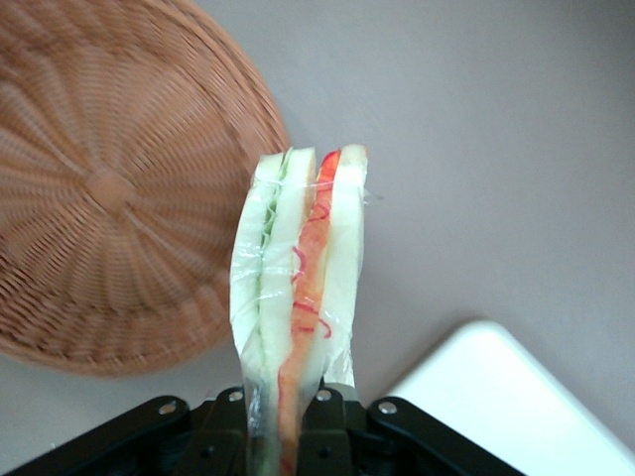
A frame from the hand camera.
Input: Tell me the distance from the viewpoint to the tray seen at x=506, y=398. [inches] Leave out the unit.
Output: 14.9
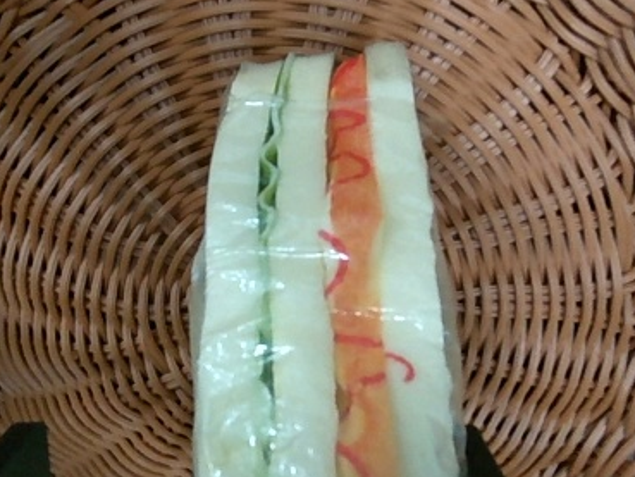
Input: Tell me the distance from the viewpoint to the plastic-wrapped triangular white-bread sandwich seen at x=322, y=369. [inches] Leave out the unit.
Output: 5.0
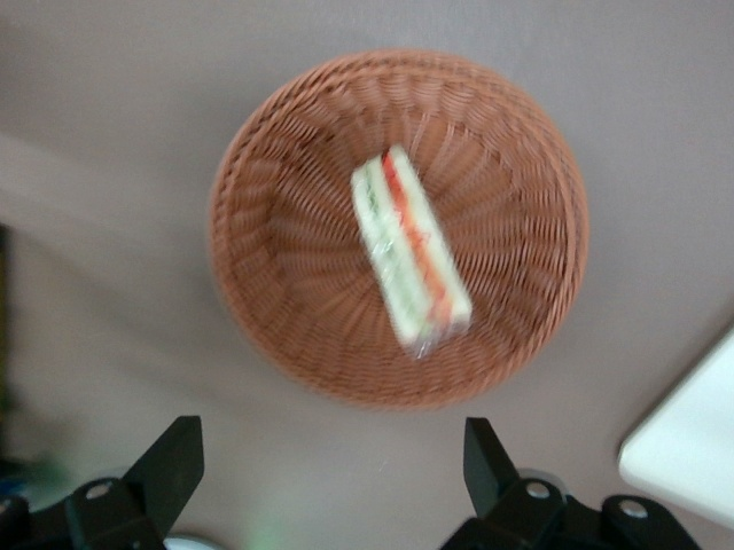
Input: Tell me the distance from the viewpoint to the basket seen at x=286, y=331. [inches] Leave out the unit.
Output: 15.9
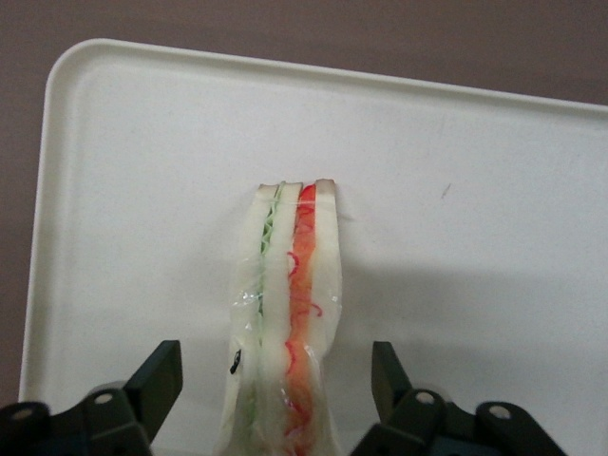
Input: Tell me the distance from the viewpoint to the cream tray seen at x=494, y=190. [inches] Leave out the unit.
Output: 8.6
